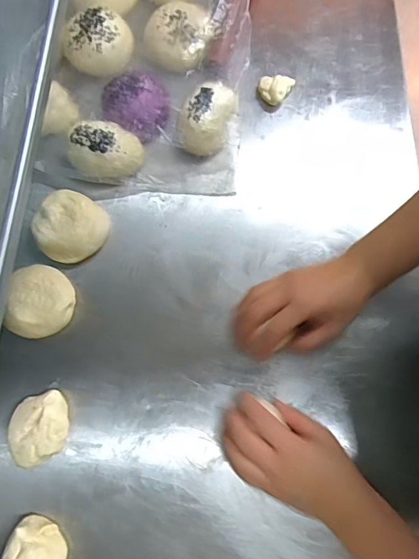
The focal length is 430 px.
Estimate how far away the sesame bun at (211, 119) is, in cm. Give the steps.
Opposite edges: (207, 81), (207, 157)
Real span ~ 8.6 cm
Span in pixels = 157 - 81 = 76 px
Depth = focal length * real span / span in pixels = 430 * 8.6 / 76 = 48.7 cm
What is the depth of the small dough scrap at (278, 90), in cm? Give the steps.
Opposite edges: (257, 85), (294, 85)
Real span ~ 4.5 cm
Span in pixels = 294 - 257 = 37 px
Depth = focal length * real span / span in pixels = 430 * 4.5 / 37 = 52.3 cm
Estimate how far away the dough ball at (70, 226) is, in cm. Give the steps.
Opposite edges: (39, 206), (100, 248)
Real span ~ 8.6 cm
Span in pixels = sqrt((100 - 39)**2 + (248 - 206)**2) = 74 px
Depth = focal length * real span / span in pixels = 430 * 8.6 / 74 = 50.0 cm
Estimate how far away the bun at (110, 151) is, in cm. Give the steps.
Opposite edges: (67, 151), (144, 151)
Real span ~ 9.0 cm
Span in pixels = 144 - 67 = 77 px
Depth = focal length * real span / span in pixels = 430 * 9.0 / 77 = 50.3 cm
